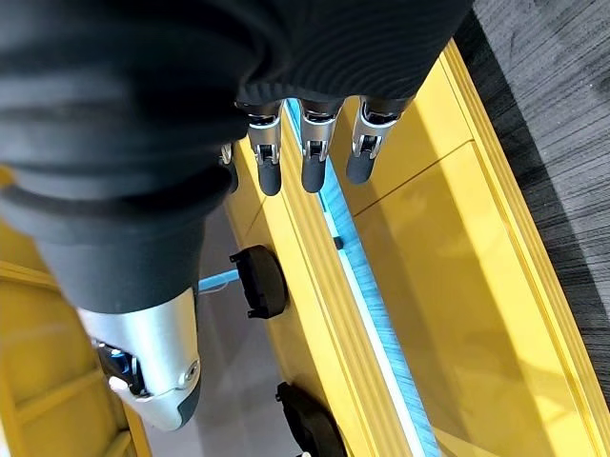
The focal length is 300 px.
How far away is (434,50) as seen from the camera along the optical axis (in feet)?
0.249

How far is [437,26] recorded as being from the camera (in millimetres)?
66

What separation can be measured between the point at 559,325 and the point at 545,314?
1.9 cm

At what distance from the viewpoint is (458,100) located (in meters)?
0.429

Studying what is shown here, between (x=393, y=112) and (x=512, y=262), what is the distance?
1.391 ft

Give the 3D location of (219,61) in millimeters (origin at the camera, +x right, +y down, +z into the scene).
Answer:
(-12, -30, 49)

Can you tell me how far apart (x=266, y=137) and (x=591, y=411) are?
0.561m

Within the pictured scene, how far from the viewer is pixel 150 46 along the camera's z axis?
0.041 metres

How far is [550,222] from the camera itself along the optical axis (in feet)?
1.842

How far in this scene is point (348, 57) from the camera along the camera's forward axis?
0.069 metres

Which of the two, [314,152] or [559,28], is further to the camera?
[559,28]

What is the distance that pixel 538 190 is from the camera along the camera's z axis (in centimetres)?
56.3

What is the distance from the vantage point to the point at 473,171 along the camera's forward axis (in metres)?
0.444

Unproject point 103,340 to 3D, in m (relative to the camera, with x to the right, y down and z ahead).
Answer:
(-0.043, 0.022, 0.069)

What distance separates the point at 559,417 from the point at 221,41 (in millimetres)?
652

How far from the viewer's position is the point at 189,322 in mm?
76

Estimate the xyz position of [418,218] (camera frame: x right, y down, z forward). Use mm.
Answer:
(245, -47, 577)

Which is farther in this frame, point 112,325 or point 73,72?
point 112,325

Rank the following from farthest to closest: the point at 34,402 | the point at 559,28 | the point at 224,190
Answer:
the point at 559,28 → the point at 34,402 → the point at 224,190

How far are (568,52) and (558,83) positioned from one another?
0.044m

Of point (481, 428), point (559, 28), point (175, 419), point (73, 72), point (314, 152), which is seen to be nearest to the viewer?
point (73, 72)
